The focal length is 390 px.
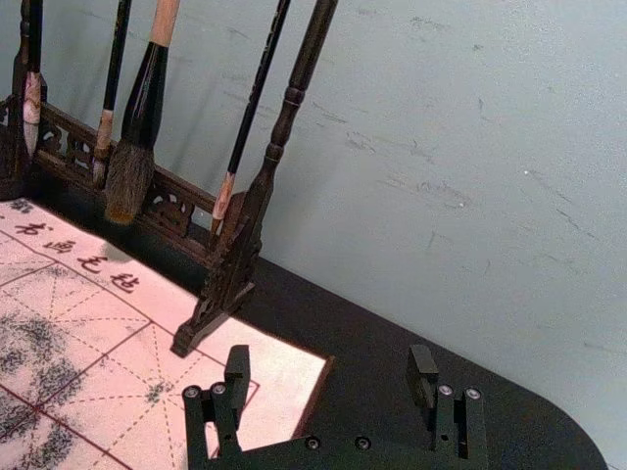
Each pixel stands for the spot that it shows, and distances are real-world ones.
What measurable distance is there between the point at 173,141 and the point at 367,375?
0.33 meters

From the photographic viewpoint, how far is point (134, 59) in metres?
0.43

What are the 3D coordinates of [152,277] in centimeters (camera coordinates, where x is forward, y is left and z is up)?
(35.1, 14.5, -3.9)

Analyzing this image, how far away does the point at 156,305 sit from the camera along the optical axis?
325 millimetres

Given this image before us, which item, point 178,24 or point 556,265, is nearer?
point 556,265

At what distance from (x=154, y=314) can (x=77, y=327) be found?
0.181ft

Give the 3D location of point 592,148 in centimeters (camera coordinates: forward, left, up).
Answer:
(32.4, -23.8, 7.4)

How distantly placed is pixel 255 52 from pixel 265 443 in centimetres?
34.9

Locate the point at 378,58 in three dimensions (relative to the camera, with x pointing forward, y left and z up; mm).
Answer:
(353, -62, 163)

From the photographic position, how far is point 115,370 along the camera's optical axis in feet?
0.85

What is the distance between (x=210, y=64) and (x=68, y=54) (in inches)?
7.38

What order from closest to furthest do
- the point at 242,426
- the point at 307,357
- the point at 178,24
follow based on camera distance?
the point at 242,426
the point at 307,357
the point at 178,24

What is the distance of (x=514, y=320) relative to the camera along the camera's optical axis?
1.271 feet

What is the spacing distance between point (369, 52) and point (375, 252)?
19.5 centimetres

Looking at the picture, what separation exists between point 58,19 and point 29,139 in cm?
19.2

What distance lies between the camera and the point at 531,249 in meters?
0.36

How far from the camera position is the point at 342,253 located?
42.1 centimetres

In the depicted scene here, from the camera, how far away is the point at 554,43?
1.018ft

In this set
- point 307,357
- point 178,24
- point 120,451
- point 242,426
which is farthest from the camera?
point 178,24

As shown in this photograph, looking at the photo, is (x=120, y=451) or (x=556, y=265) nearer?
(x=120, y=451)

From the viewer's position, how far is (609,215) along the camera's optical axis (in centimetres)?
33.4

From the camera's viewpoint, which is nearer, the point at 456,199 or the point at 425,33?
the point at 425,33

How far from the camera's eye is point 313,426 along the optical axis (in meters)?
0.28
